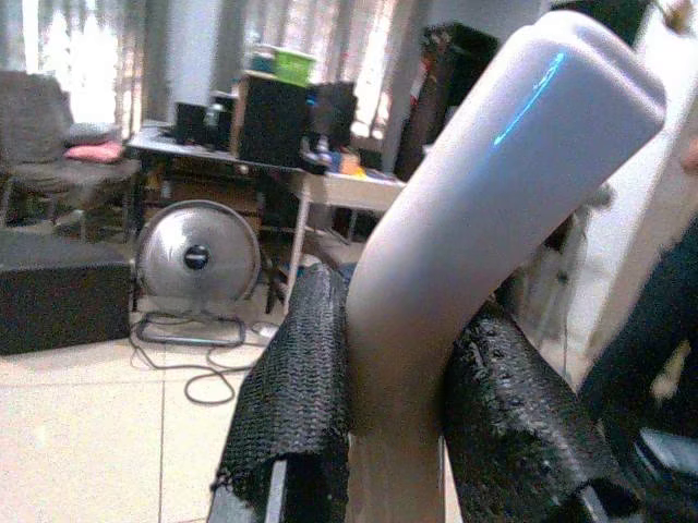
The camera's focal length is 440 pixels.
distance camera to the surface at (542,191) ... 6 centimetres
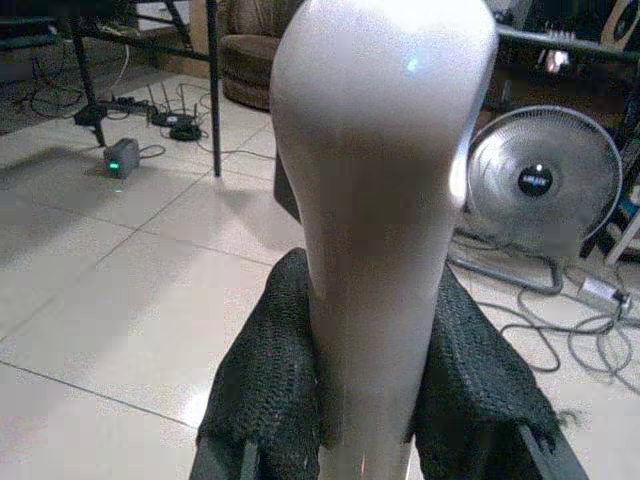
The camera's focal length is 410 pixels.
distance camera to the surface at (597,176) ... 106 centimetres
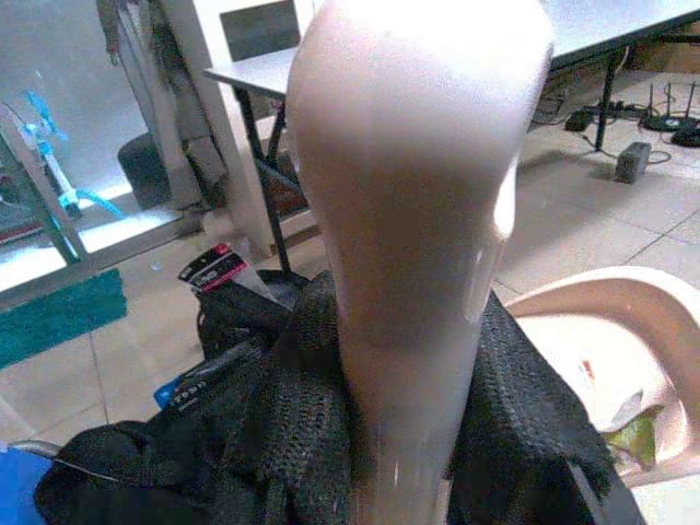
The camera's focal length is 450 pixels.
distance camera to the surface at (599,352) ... 57 centimetres
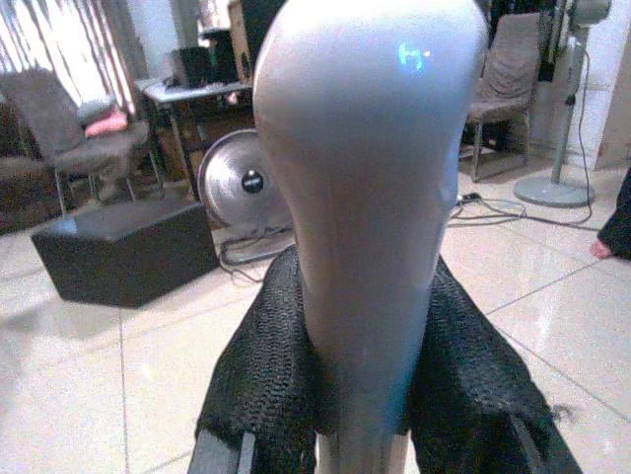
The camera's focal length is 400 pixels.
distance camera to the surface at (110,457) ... 91 centimetres
